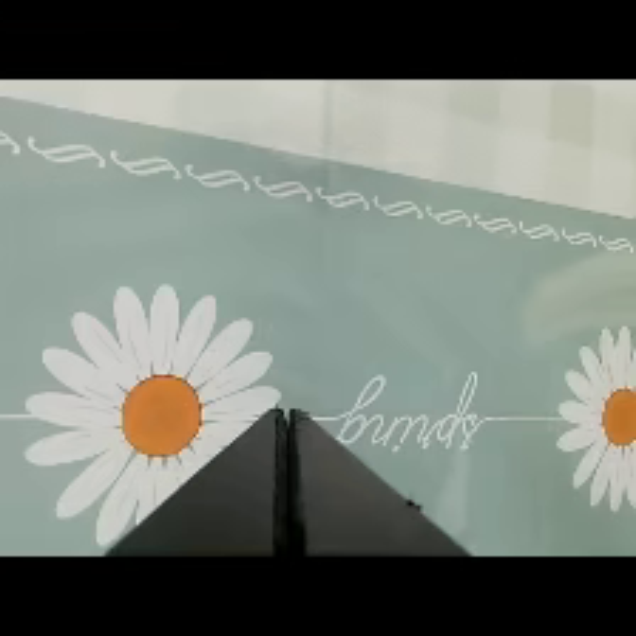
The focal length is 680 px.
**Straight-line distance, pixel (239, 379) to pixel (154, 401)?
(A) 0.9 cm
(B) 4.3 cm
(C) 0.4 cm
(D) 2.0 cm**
(B) 4.3 cm

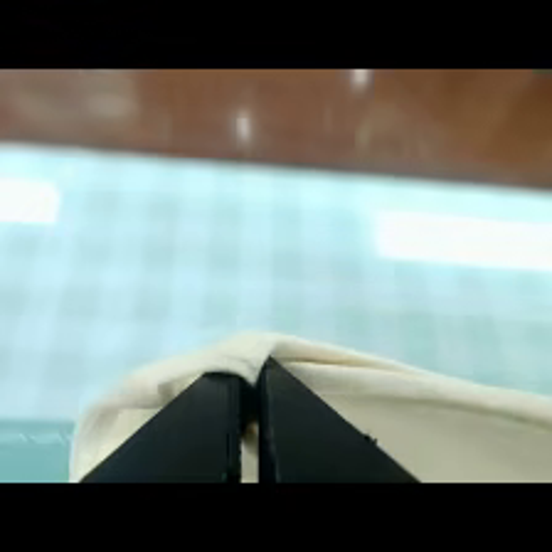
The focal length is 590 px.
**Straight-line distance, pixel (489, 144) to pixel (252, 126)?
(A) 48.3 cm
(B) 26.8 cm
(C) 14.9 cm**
(B) 26.8 cm

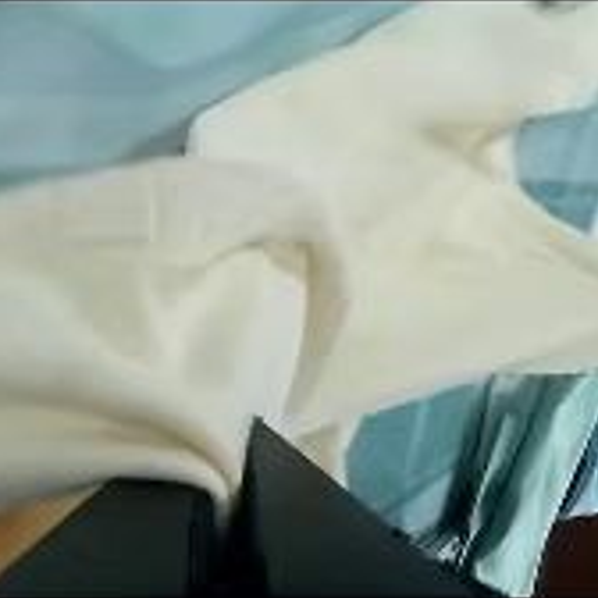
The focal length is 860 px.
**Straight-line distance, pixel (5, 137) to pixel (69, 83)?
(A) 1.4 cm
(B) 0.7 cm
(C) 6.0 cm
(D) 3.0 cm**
(D) 3.0 cm

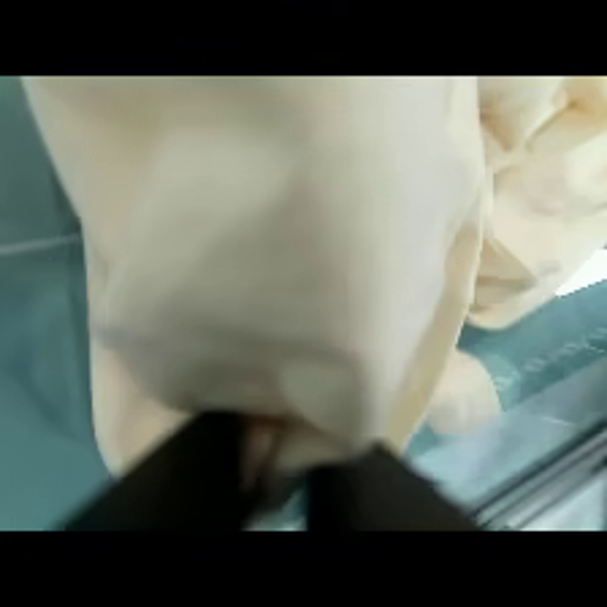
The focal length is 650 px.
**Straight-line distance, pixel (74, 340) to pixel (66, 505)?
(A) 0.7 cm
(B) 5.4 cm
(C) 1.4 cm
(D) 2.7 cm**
(B) 5.4 cm

